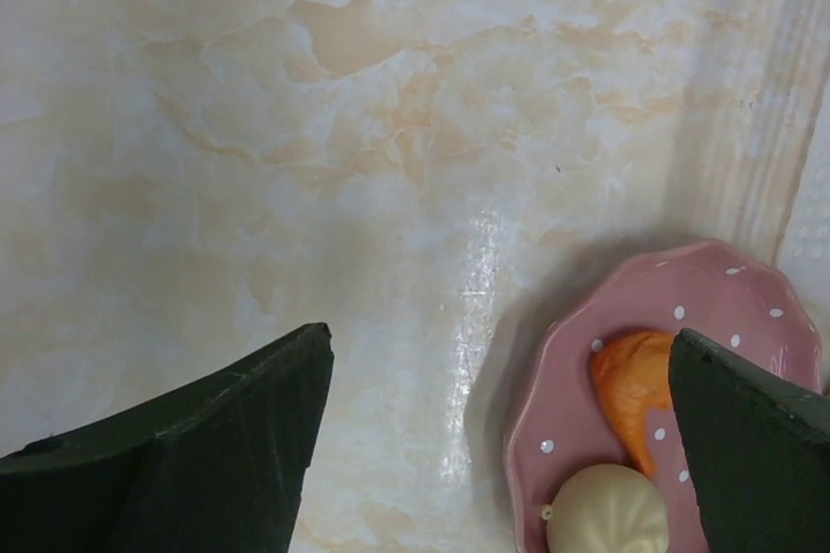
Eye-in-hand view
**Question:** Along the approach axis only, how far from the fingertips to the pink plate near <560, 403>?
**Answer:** 4.5 cm.

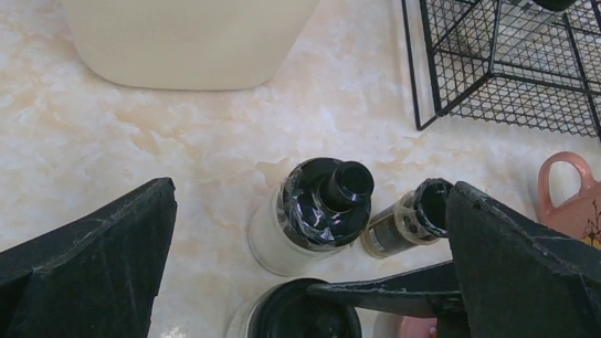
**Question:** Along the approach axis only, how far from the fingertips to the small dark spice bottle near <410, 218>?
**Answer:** 8.6 cm.

